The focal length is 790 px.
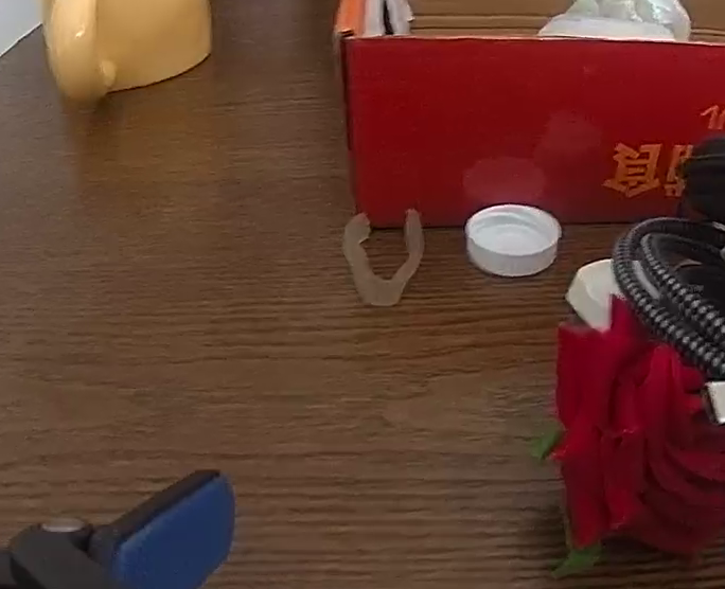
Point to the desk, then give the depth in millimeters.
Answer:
[69, 317], 248 millimeters

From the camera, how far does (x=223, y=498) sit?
13.2cm

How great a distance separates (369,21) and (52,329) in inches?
6.07

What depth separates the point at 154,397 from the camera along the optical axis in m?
0.22

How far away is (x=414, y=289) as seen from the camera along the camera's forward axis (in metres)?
0.25

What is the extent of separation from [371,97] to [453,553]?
13.9cm

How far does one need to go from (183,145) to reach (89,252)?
8.5cm

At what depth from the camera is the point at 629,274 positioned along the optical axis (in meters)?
0.18

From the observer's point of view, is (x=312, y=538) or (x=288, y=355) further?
(x=288, y=355)

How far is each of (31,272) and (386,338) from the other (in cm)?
13.6

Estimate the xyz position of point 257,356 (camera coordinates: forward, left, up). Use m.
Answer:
(0.226, 0.031, -0.018)

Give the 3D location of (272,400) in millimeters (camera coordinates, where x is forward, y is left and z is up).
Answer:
(211, 24, -28)

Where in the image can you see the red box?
(705, 126)

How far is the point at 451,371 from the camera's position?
21.5cm

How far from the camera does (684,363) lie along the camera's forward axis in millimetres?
159

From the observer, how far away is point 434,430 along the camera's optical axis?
198mm

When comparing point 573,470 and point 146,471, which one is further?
point 146,471

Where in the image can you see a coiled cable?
(706, 316)

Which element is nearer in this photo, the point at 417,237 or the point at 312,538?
the point at 312,538

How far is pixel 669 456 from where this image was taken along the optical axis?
0.15 m
